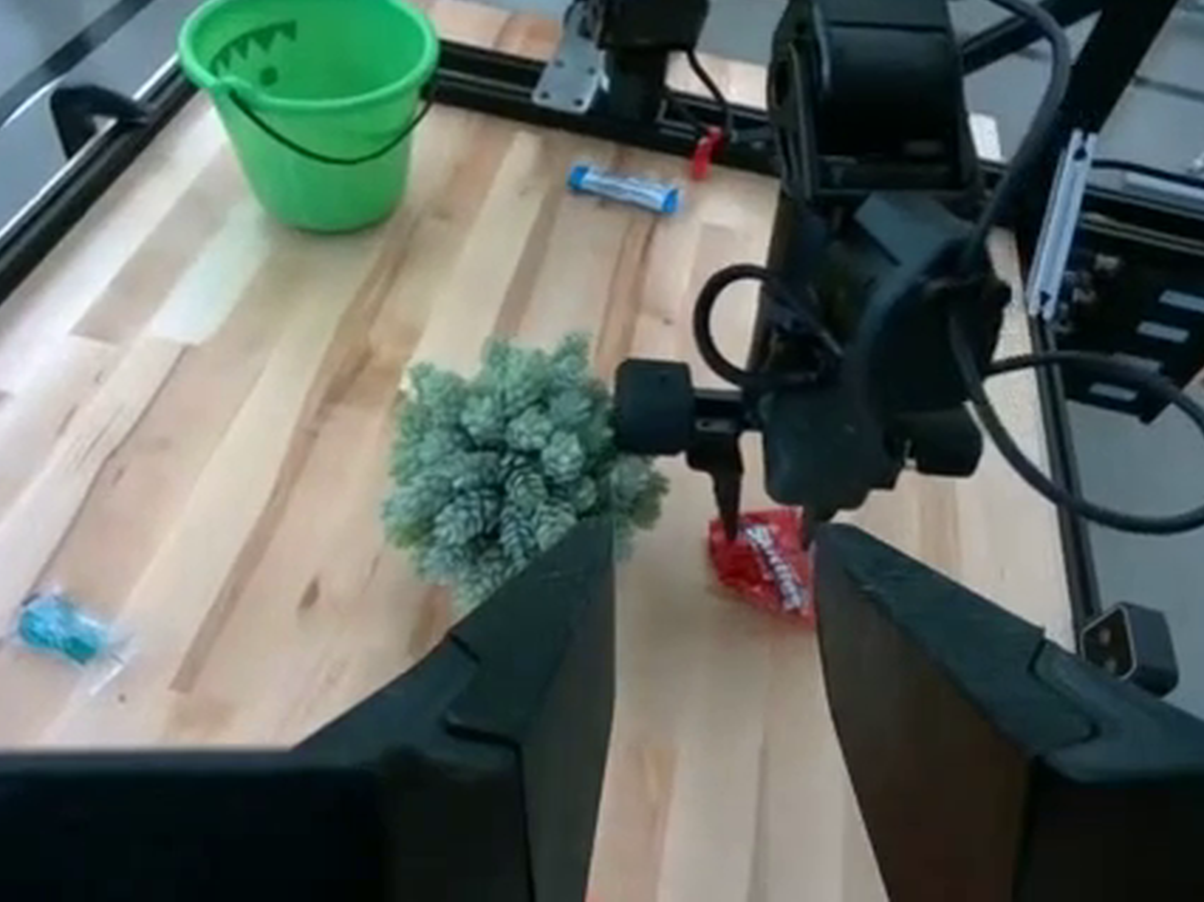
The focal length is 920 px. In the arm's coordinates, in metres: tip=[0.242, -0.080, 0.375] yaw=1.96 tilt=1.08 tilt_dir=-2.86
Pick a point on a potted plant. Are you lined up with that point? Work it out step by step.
Potted plant: at (518, 459)
Spot straight below the gripper: below the picture
Error right in the picture ≈ -0.018 m
Error up in the picture ≈ 0.209 m
Picture right, in the arm's axes = (cos(yaw), sin(yaw)) = (cos(1.96), sin(1.96)) = (-0.379, 0.925)
Picture up, in the arm's axes = (-sin(yaw), cos(yaw)) = (-0.925, -0.379)
Move = error right * picture right + error up * picture up = -0.018 * (-0.379, 0.925) + 0.209 * (-0.925, -0.379) = (-0.187, -0.096) m
Target = tip + move = (0.242, -0.080) + (-0.187, -0.096) = (0.055, -0.176) m
Length of the move = sqrt((-0.187)^2 + (-0.096)^2) = 0.210 m
Lined up (within 0.02 m)? 0.210 >= 0.02, so no
